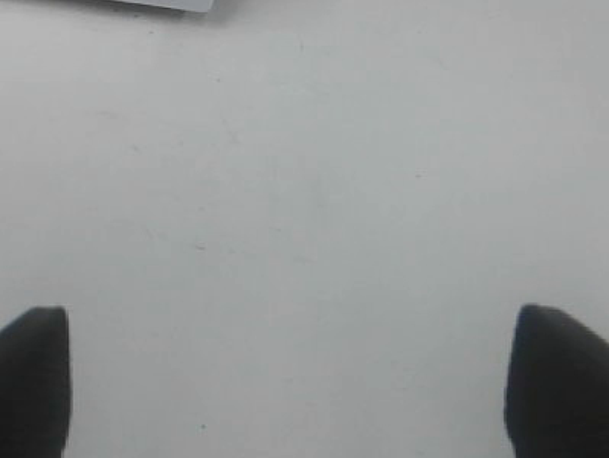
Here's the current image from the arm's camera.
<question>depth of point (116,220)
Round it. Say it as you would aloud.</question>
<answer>forty-three centimetres</answer>
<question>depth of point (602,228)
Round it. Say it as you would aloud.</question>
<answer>forty-five centimetres</answer>
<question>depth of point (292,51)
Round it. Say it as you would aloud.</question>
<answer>fifty-two centimetres</answer>
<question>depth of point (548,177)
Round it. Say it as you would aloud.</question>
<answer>forty-seven centimetres</answer>
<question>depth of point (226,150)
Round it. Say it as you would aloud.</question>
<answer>forty-six centimetres</answer>
